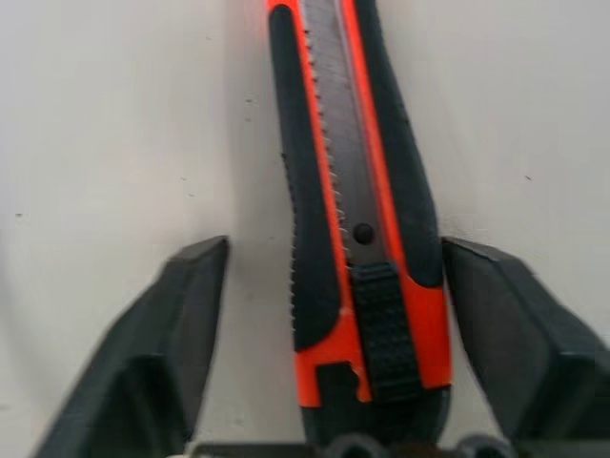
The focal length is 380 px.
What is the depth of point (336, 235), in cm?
8.8
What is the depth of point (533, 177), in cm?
10.8
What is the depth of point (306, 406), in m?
0.084
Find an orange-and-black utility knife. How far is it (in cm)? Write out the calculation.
Location: (372, 333)
Opposite edges: (294, 225), (434, 214)
Size in pixels = √((434 - 294)² + (225 - 214)²) = 140 px
True size ≈ 3.3 cm
Depth = focal length × true size / size in pixels = 380 × 3.3 / 140 = 9.0 cm
